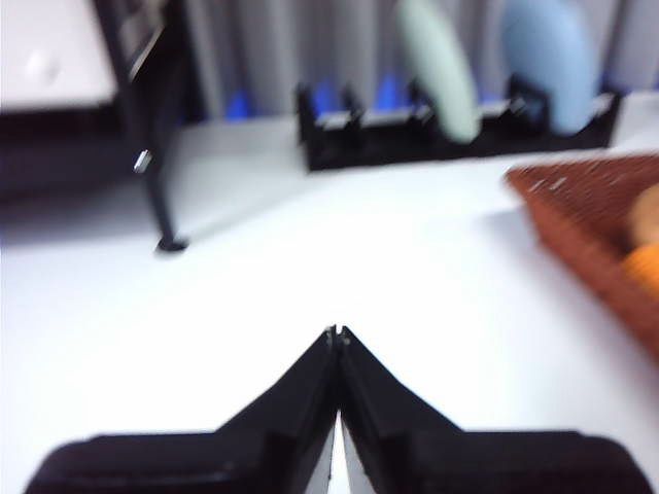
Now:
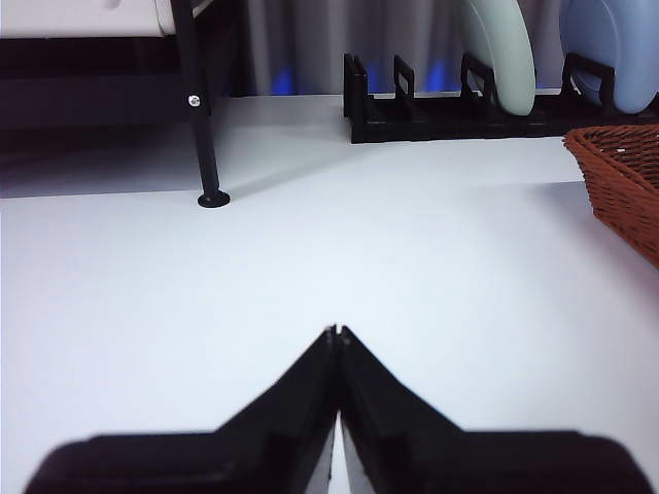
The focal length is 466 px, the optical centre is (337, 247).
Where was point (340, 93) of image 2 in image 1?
[293, 116]
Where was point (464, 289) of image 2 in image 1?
[420, 332]
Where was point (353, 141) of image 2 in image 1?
[310, 169]
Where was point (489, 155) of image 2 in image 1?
[440, 182]
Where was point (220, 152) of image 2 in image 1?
[177, 194]
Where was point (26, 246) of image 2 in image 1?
out of view
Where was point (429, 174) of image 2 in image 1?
[384, 205]
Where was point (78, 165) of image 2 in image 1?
[28, 212]
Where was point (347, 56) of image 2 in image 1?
[298, 86]
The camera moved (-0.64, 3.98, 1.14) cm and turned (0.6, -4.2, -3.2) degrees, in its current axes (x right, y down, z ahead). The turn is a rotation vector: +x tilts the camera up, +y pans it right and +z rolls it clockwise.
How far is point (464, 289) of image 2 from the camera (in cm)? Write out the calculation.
Same point in image 1: (420, 332)
Lens distortion: small
With the camera's turn undone = (420, 332) rotated by (-0.6, 4.2, 3.2) degrees = (451, 344)
Shift in y = 344 - 289 = 55 px
Pixels from centre = 344 - 247 = 97 px
Depth = (focal length * move down - pixels from centre * move ahead) / shift = (466 * 3.98 - 97 * 1.14) / 55 = (1854.68 - 110.58) / 55 = 1744.1 / 55 = 31.7 cm
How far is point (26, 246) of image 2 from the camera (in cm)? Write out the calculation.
Same point in image 1: out of view, so can't triangulate
Estimated depth: about 37.1 cm
